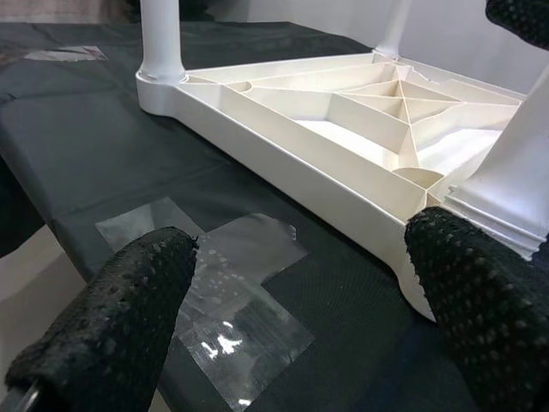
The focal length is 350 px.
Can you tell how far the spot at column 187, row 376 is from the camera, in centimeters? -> 18 cm.
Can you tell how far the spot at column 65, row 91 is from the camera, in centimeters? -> 42 cm.
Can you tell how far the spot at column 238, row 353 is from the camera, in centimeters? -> 19 cm.
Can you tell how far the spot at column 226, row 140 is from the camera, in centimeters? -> 34 cm.
